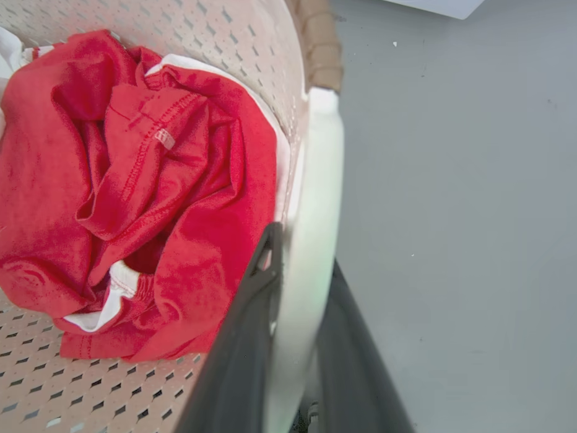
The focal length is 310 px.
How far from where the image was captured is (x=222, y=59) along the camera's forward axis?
0.194m

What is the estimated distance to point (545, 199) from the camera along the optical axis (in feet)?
0.812

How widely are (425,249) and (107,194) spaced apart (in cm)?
24.2

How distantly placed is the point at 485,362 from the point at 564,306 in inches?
3.35

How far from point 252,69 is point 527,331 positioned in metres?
0.296

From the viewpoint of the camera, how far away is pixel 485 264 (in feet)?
0.811

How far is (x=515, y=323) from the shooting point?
0.247 metres

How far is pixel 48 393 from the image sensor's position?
0.539 feet

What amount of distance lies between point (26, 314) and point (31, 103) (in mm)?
153

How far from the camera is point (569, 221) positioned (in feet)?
0.828

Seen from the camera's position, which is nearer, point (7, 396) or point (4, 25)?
point (7, 396)

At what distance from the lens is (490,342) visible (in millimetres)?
249

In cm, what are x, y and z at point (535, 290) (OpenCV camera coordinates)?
(20.4, 6.2, 24.6)

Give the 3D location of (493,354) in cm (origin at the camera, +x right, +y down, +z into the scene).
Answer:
(17.1, 11.5, 24.9)

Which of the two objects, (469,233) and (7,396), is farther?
(469,233)

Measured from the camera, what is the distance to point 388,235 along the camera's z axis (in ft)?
0.828

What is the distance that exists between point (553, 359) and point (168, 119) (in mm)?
365

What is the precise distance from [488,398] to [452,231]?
0.147m

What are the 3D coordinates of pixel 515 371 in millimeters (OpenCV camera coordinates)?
(192, 131, 250)

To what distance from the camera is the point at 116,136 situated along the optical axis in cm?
20.0
